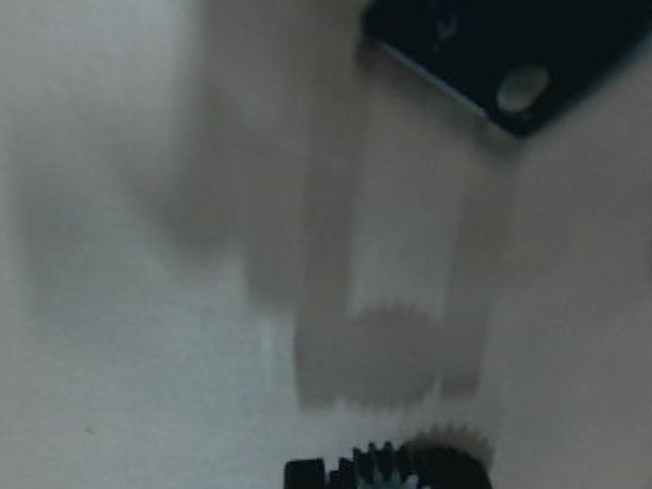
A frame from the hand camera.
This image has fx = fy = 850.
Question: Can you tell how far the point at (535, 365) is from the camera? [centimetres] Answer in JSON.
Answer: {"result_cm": 17.3}

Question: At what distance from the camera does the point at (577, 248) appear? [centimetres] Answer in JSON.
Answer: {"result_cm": 16.0}

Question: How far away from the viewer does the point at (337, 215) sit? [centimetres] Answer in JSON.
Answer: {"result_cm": 15.3}

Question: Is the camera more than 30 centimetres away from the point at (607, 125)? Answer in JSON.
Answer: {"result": false}

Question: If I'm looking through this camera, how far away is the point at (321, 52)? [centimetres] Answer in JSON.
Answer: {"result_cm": 13.8}

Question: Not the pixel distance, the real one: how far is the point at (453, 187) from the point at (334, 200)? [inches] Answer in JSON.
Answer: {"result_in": 0.8}

